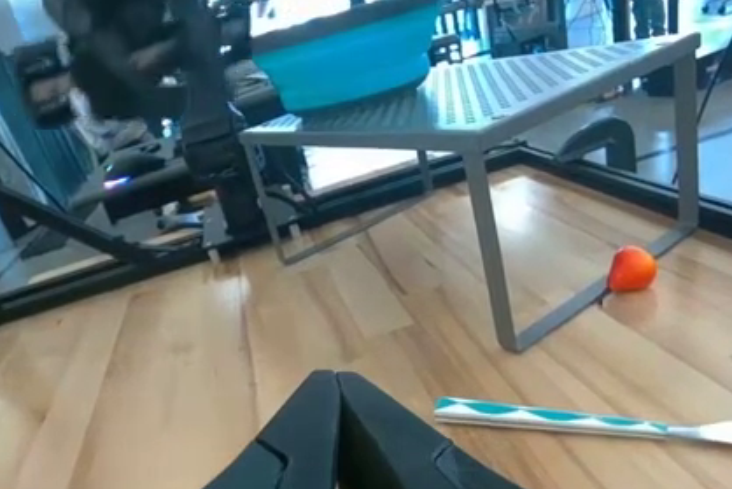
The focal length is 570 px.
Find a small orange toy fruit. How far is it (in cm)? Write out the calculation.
Position in the image: (634, 263)
Opposite edges: (632, 246), (632, 290)
Span in the image = 290 - 246 = 44 px
Real span ≈ 3.2 cm
Distance = focal length · real span / span in the image = 570 · 3.2 / 44 = 41.5 cm
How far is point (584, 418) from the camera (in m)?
0.308
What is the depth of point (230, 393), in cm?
44.1
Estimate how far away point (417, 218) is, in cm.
66.6
